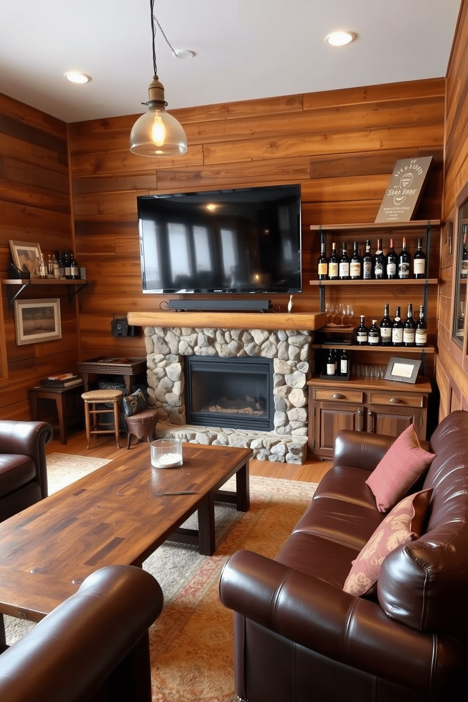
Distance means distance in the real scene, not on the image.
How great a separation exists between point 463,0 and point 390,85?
1246mm

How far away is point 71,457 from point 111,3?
10.7ft

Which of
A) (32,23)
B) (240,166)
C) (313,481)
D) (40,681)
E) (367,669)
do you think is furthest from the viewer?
(240,166)

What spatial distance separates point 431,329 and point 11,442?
3.21 m

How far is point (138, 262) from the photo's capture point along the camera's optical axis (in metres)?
4.87

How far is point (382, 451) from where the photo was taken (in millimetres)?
2621

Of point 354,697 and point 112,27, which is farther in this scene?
point 112,27

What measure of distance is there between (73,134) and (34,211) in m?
0.97

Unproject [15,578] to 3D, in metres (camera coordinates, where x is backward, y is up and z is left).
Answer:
(-1.72, -0.78, 0.75)

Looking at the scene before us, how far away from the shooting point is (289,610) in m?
1.41

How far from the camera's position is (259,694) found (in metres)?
1.61

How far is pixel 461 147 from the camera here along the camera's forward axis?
8.93 ft

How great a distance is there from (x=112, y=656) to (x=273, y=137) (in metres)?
4.08

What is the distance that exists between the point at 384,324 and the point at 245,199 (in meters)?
1.56

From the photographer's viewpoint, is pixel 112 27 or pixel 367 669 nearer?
pixel 367 669

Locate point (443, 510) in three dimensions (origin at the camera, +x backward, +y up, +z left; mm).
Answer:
(-1483, -475, -622)

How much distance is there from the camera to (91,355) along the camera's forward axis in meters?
5.16

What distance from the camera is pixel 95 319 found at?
16.7 ft

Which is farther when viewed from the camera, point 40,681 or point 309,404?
point 309,404

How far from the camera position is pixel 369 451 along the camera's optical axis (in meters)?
2.66

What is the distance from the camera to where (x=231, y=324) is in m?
4.12

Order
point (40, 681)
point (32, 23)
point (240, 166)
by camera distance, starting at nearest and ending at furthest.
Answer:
1. point (40, 681)
2. point (32, 23)
3. point (240, 166)

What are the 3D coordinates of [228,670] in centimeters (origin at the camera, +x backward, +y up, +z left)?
(-188, -121, 2)
